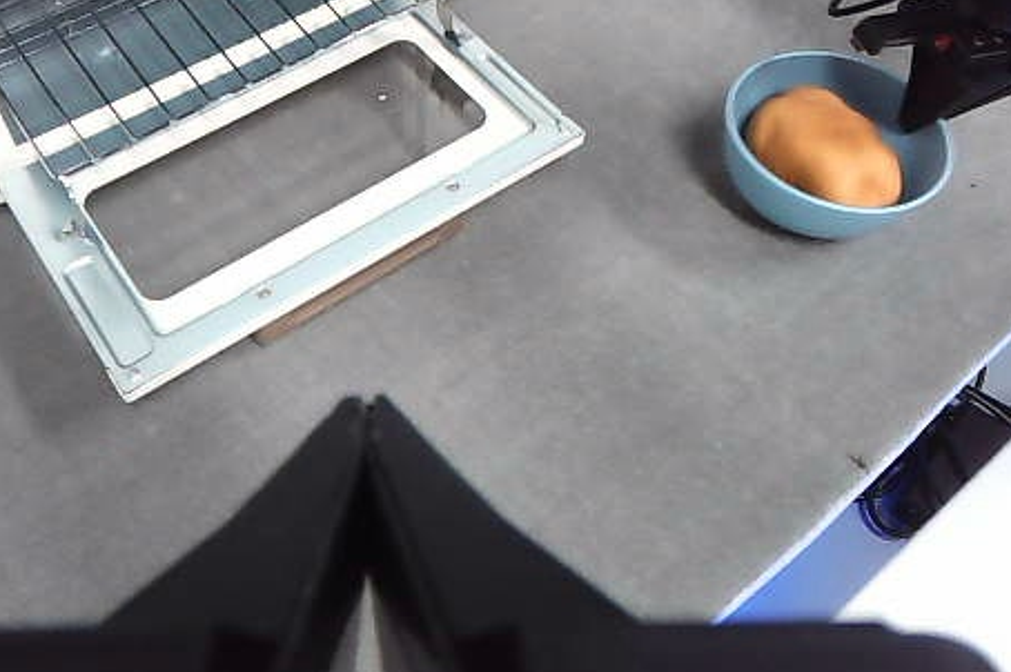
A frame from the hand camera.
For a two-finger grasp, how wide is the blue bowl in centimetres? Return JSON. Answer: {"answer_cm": 11.7}
